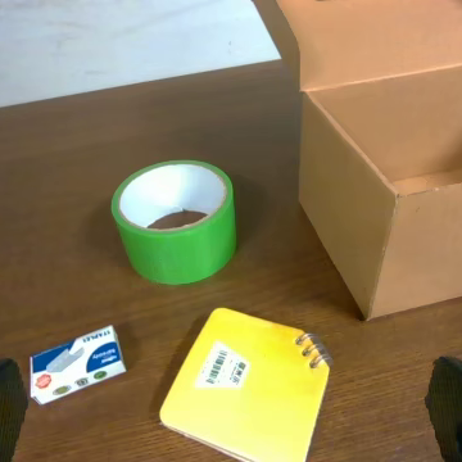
Q: After rotating the image 180 degrees, would the green tape roll be shown lower than the yellow spiral notebook?
[A] yes
[B] no
A: A
Q: A horizontal line sweeps down the photo from the top edge. Which of the yellow spiral notebook or the green tape roll does it touch first?
[A] the green tape roll
[B] the yellow spiral notebook
A: A
